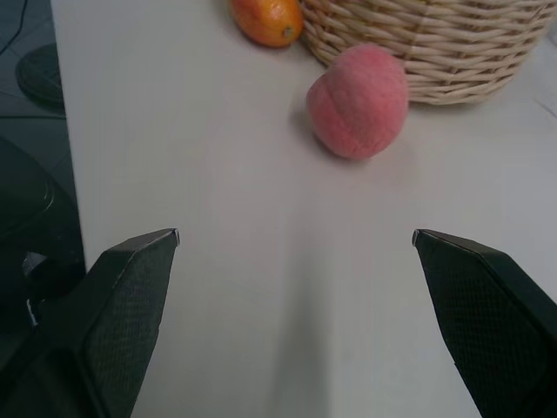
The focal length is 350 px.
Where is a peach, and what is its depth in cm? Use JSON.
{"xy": [359, 102], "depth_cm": 19.2}
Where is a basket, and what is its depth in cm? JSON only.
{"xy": [434, 43], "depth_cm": 22.2}
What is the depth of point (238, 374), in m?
0.135
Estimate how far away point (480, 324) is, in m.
0.071
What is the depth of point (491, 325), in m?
0.068
